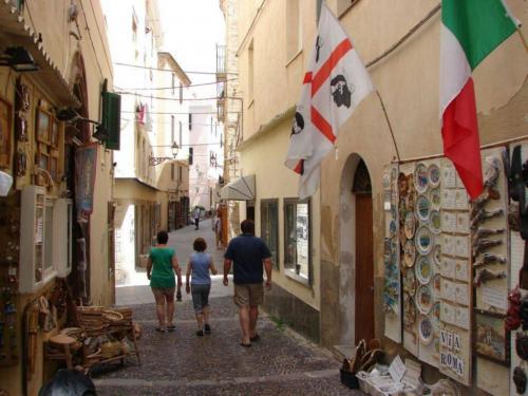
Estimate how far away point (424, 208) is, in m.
5.129
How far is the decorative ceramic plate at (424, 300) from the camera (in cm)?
517.0
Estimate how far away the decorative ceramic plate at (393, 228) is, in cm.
580.5
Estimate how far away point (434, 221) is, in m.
4.928
